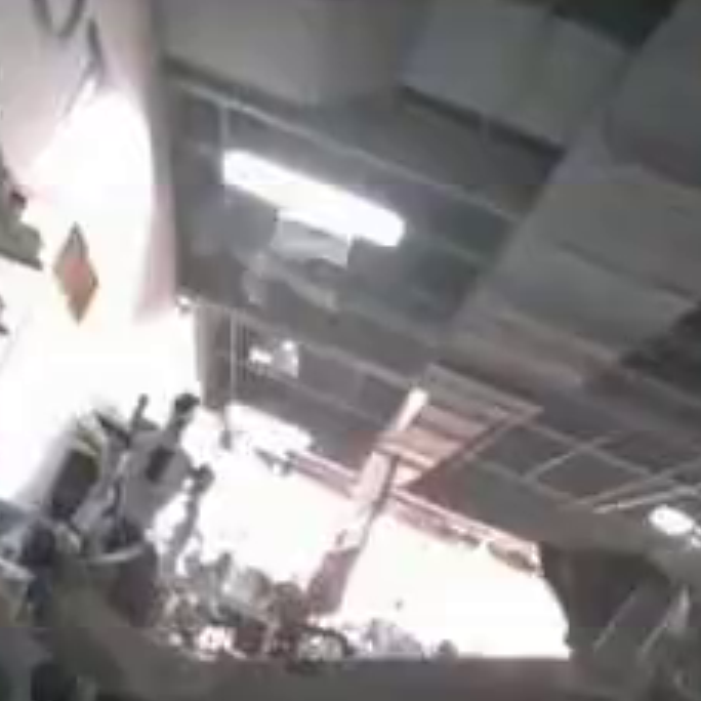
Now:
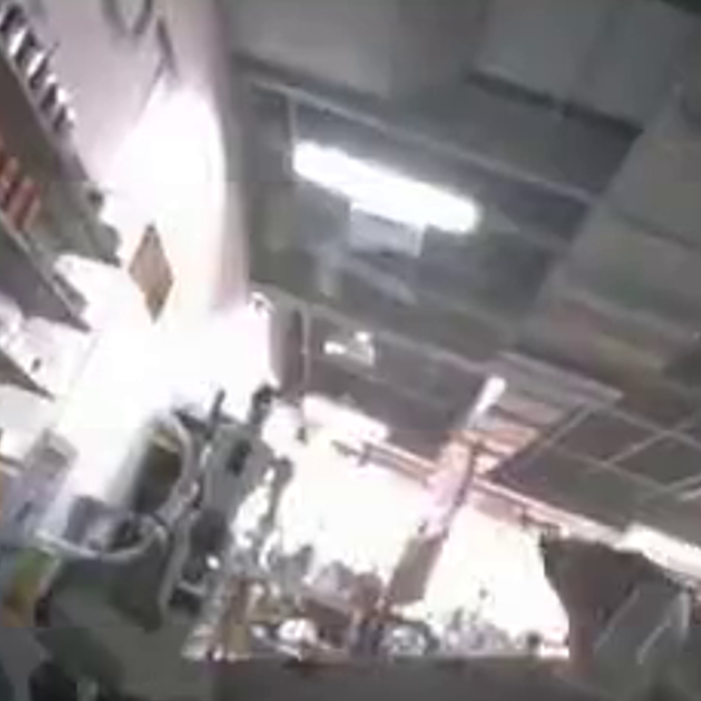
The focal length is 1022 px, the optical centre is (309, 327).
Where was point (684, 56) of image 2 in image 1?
[607, 82]
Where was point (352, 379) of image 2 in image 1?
[276, 388]
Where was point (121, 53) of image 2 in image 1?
[48, 53]
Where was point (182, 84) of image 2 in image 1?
[111, 87]
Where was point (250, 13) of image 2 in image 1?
[182, 19]
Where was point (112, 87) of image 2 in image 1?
[38, 87]
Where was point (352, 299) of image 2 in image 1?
[278, 308]
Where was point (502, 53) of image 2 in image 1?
[432, 71]
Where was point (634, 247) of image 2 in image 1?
[555, 267]
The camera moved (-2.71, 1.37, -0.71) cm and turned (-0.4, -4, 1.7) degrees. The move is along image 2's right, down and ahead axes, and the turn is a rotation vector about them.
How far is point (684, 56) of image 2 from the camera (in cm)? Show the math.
In image 1: (607, 82)
Lens distortion: small
Corrected for the turn = (607, 82) rotated by (0.4, 4, -1.7) degrees = (679, 59)
Disparity in x = 679 - 684 = -5 px, too small to triangulate
Estimated depth: about 515.5 cm
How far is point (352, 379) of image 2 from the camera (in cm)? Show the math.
In image 1: (276, 388)
Lens distortion: small
Corrected for the turn = (276, 388) rotated by (0.4, 4, -1.7) degrees = (349, 381)
Disparity in x = 349 - 352 = -3 px, too small to triangulate
Estimated depth: about 976.3 cm
